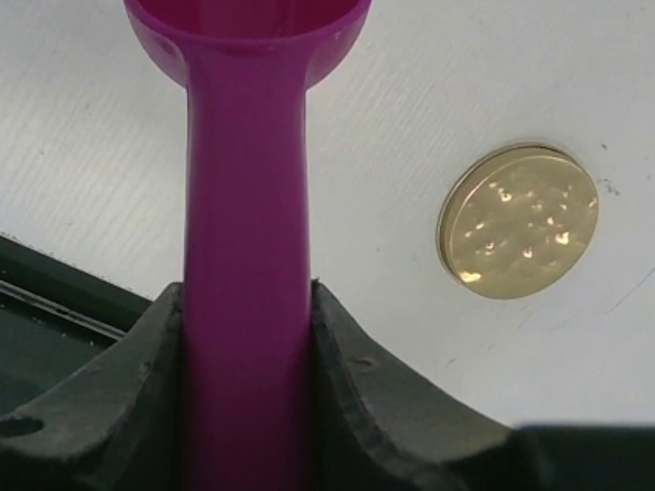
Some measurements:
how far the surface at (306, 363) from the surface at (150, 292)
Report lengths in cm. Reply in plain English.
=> Around 22.4 centimetres.
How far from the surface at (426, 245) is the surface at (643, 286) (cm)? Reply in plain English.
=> Looks like 14.6 centimetres.
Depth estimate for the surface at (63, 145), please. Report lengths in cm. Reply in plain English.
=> Looks like 28.3 centimetres.
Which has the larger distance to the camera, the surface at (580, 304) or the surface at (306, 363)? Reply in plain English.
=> That would be the surface at (580, 304).
